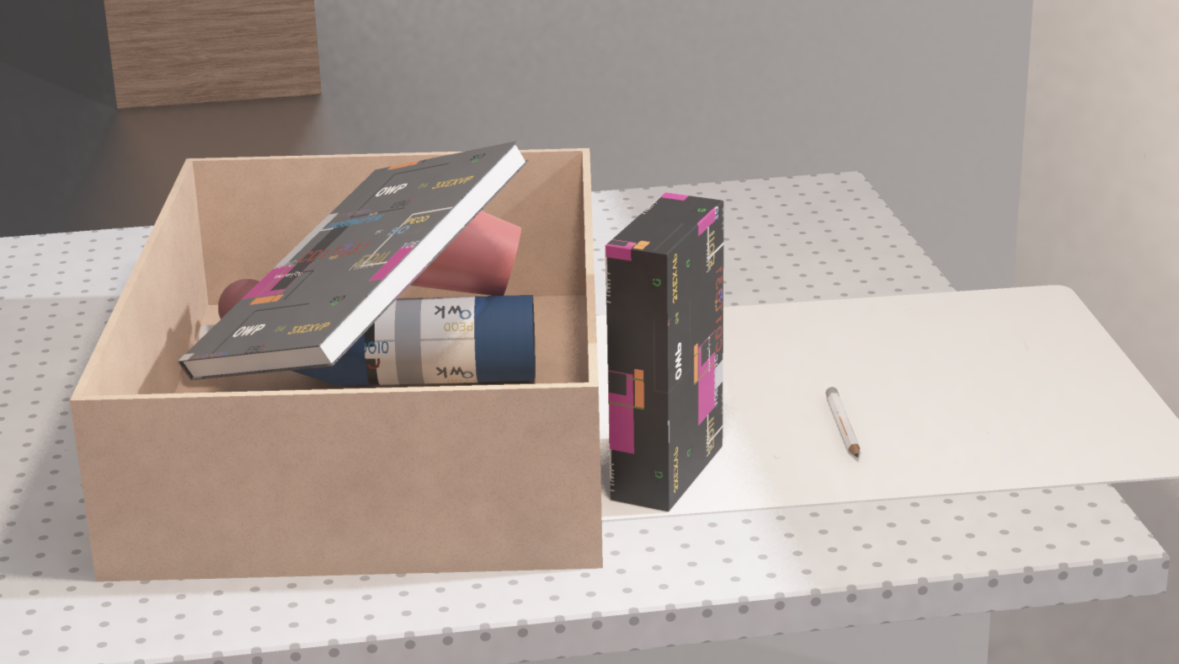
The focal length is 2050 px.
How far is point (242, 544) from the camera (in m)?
1.204
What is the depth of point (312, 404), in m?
1.166
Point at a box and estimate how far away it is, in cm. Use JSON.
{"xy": [664, 349], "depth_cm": 122.2}
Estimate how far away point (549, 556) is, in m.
1.210
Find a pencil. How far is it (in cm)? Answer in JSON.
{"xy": [843, 420], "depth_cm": 135.7}
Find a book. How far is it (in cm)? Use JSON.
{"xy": [353, 265], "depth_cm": 129.2}
